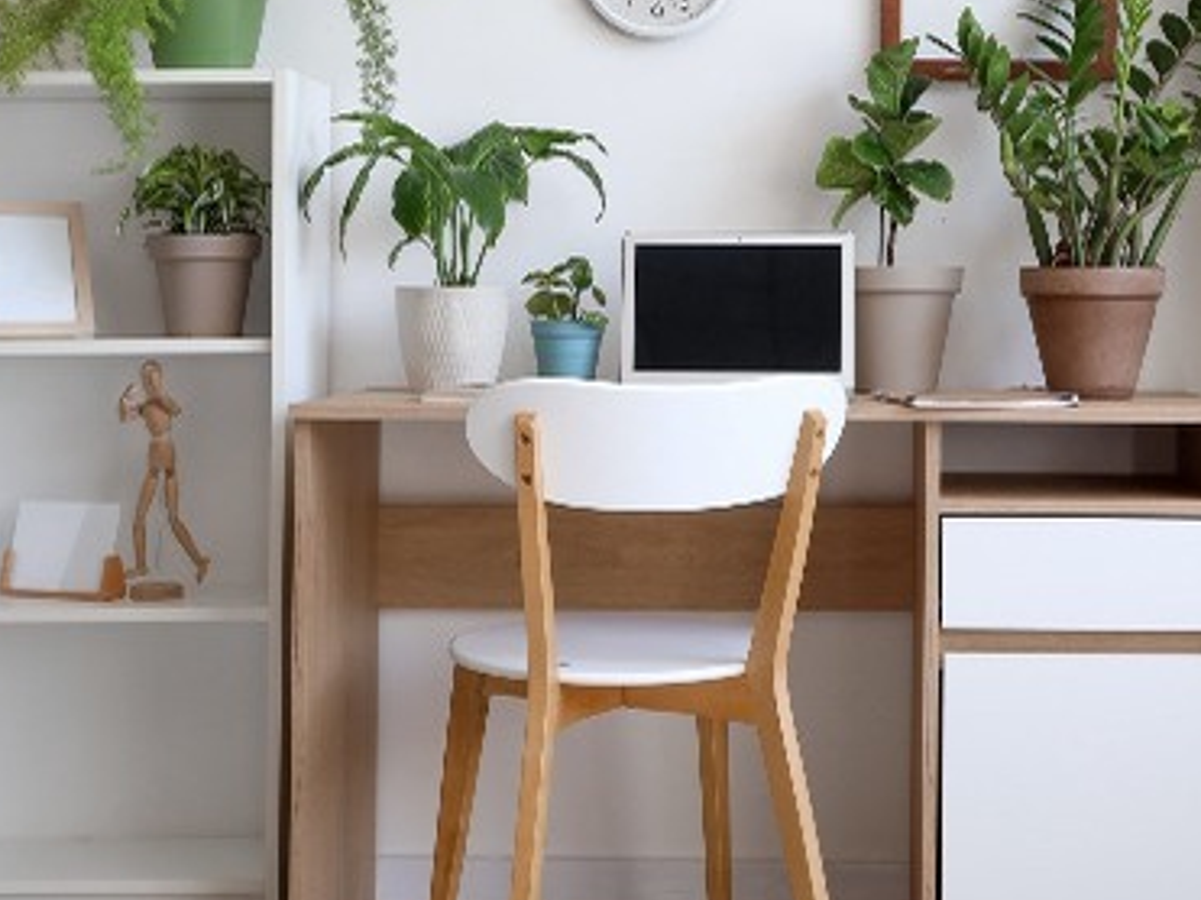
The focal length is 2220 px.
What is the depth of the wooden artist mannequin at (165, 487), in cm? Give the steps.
Endpoints: (139, 365), (156, 579)
Real span: about 32.5 cm
Span in the image = sqrt((156 - 139)^2 + (579 - 365)^2) = 215 px
Depth = focal length * real span / span in the image = 2220 * 32.5 / 215 = 335.6 cm
